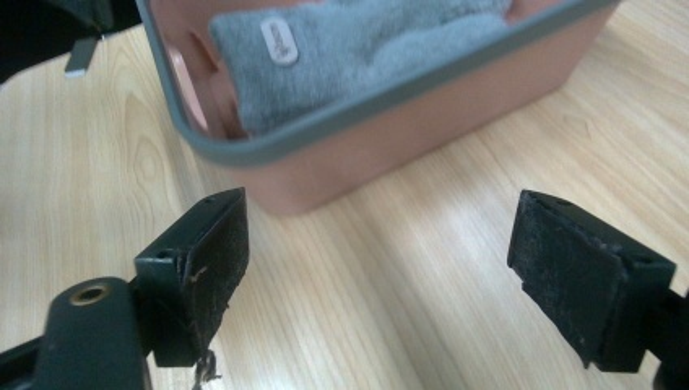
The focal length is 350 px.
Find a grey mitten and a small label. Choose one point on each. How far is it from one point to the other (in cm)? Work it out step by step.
Grey mitten: at (307, 52), depth ≈ 20.7 cm
Small label: at (280, 44), depth ≈ 20.6 cm
Difference across the image ≈ 1.7 cm
Depth difference = 20.7 - 20.6 = 0.1 cm
Total distance = √(difference across the image² + depth difference²) = √(1.7² + 0.1²) = 1.7 cm
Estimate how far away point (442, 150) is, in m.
0.241
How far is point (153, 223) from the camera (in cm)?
24.1
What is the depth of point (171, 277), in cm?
6.4
